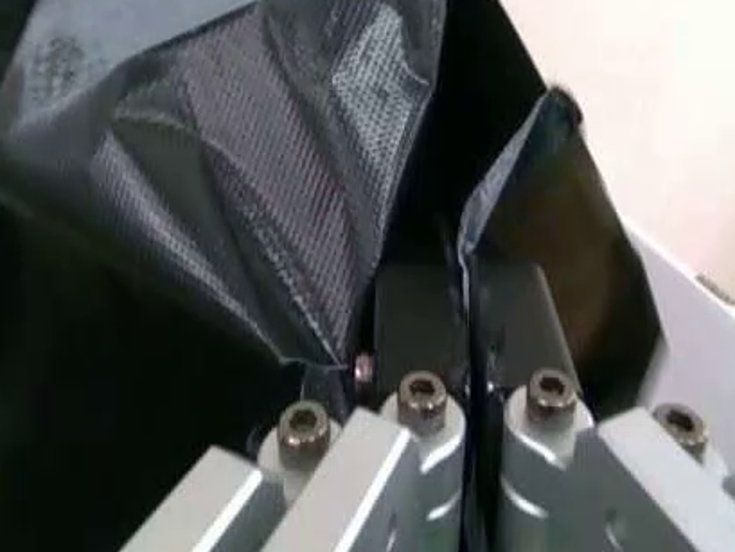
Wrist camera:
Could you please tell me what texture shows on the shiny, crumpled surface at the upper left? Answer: It has a fine, regular grid of small dots or a mesh-like texture.
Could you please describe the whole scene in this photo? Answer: This is a close-up view with the pale grey metal parts of a gripper along the bottom, fitted with several bolts. Beyond them is dark, crumpled, shiny material that fills much of the view. A pale surface shows at the upper right, and the left side is mostly in deep shadow.
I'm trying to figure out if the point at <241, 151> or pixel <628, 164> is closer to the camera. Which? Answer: The point at <241, 151>
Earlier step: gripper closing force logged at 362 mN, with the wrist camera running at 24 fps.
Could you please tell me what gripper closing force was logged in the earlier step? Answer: 362 mN
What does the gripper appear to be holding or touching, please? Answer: Thin, dark, shiny sheet-like material
